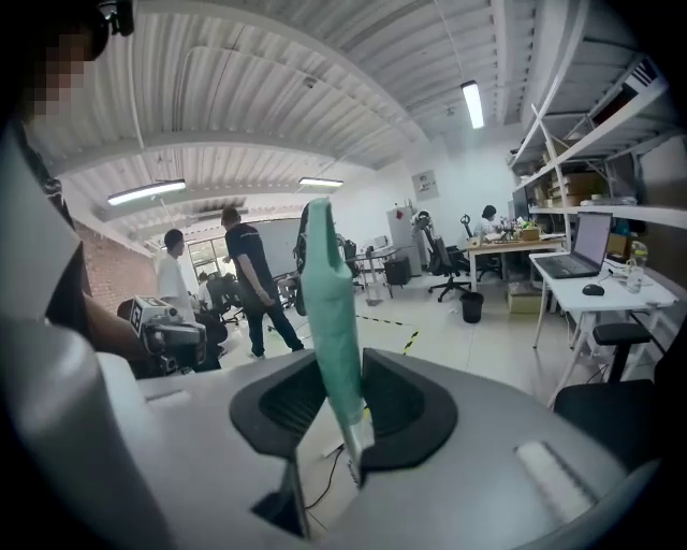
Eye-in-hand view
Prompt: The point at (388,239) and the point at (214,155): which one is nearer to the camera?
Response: The point at (214,155) sits closer.

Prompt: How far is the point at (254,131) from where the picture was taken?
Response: It's about 179 cm away.

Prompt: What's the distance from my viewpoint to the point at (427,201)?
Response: Estimated at 326 cm.

